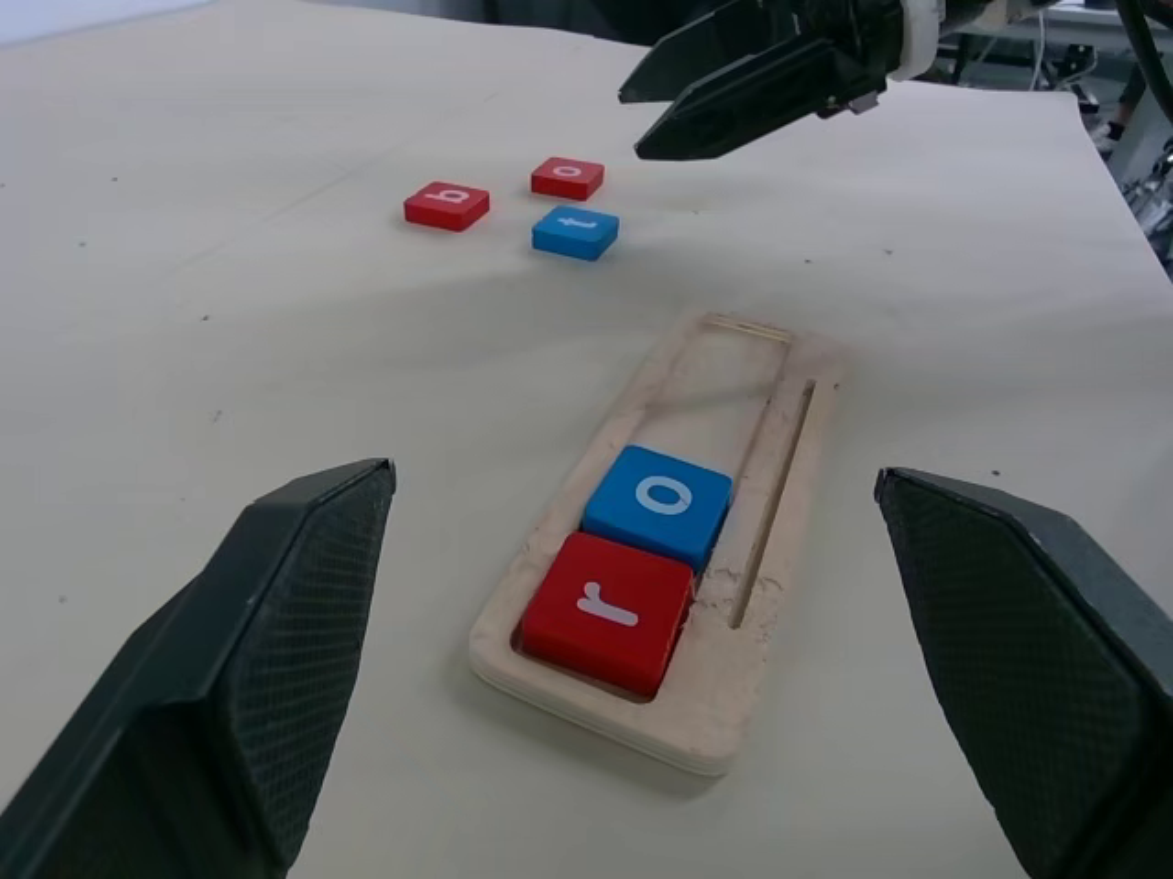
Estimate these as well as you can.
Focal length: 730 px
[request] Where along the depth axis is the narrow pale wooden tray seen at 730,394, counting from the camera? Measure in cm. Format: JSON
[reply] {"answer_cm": 22}
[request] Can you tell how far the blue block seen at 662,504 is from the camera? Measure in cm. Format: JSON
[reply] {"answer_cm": 17}
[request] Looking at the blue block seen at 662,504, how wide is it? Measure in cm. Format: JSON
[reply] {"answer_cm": 3}
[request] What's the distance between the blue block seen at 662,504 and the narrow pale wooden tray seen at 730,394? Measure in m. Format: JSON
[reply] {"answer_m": 0.07}
